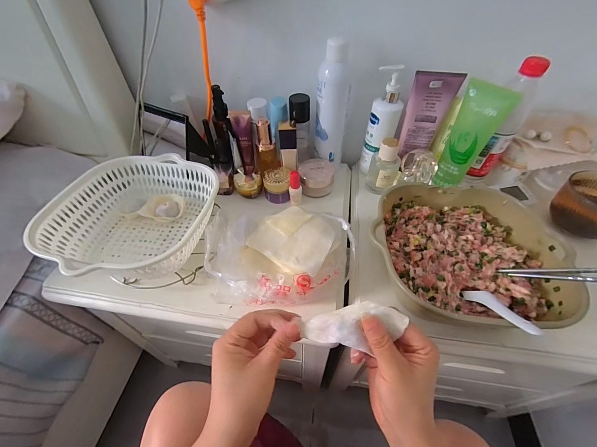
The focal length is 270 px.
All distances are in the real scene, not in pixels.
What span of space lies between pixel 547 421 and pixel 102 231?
97.5cm

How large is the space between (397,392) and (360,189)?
14.73 inches

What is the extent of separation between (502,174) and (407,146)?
191mm

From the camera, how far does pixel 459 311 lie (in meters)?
0.316

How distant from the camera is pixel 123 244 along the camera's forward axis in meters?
0.417

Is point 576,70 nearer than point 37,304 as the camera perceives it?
No

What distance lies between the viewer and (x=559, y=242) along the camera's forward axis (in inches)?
13.58

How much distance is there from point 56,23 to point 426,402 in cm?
69.4

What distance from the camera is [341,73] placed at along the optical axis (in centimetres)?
43.5

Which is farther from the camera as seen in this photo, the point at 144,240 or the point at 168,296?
the point at 144,240

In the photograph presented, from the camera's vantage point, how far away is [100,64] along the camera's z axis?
1.512 feet

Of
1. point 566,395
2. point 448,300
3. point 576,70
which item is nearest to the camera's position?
point 448,300

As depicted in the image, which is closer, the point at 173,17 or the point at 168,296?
the point at 168,296

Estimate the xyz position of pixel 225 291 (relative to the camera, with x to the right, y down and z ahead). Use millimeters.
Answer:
(-98, 91, 360)

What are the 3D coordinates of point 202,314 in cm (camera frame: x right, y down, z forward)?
(-13.4, 12.8, 37.6)

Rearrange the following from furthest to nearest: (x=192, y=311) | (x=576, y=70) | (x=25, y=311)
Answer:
(x=576, y=70) > (x=25, y=311) > (x=192, y=311)

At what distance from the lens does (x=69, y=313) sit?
48.1cm

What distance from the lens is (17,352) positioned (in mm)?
407

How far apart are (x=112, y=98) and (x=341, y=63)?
1.363 feet

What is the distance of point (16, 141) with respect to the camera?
519mm

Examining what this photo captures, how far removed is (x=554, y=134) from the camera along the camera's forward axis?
0.475 meters

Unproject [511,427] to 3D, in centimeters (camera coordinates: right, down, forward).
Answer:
(53.5, 51.3, 67.6)

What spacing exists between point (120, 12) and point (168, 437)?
0.661 m
